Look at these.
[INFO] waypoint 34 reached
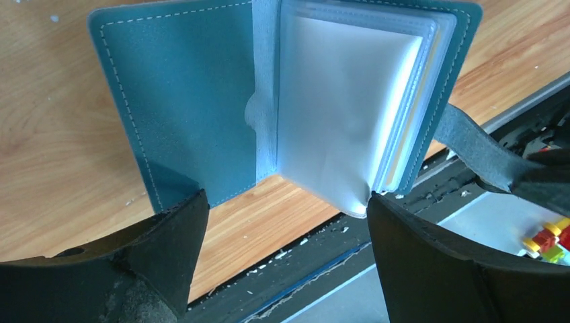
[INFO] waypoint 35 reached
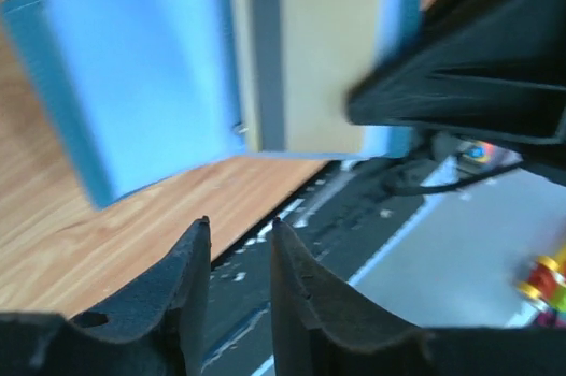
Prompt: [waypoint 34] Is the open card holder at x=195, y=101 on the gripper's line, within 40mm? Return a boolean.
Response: false

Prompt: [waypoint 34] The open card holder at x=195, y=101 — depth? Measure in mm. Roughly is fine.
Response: roughly 119mm

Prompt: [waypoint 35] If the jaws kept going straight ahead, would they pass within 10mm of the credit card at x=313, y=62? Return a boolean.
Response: false

